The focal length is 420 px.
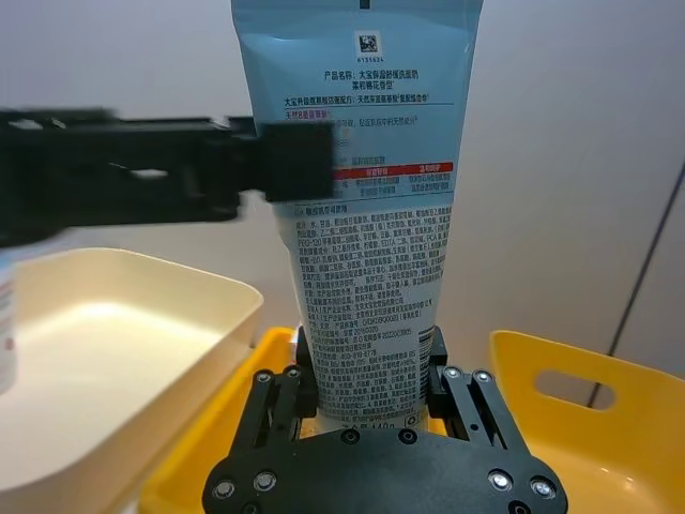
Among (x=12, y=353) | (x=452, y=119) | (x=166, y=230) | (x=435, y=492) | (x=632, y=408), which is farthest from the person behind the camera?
(x=166, y=230)

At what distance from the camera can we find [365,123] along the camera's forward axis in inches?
5.23

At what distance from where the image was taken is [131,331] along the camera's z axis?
504mm

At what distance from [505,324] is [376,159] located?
0.384 m

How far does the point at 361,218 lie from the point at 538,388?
43.0cm

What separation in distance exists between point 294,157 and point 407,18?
0.055 meters

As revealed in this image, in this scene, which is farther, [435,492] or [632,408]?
[632,408]

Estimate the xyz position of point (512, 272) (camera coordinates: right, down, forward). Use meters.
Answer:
(0.180, 0.017, 0.450)

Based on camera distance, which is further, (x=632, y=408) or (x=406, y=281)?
(x=632, y=408)

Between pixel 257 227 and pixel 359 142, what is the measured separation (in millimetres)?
381

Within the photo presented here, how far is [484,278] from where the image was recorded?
458mm

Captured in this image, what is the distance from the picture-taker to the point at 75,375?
41.1cm

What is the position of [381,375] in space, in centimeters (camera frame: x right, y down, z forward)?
(1.3, 4.1, 14.6)

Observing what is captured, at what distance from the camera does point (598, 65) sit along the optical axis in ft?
1.281

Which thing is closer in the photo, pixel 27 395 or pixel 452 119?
pixel 452 119

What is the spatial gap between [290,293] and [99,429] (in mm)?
236

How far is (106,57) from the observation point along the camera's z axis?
0.486 m

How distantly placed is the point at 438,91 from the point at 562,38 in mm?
344

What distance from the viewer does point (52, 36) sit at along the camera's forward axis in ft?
1.614

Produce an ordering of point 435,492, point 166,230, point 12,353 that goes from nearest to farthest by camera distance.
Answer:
1. point 435,492
2. point 12,353
3. point 166,230

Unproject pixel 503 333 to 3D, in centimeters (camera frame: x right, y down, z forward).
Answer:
(16.3, 7.8, 42.9)

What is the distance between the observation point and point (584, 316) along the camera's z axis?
44.5 cm

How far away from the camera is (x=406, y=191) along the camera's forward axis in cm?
14.0
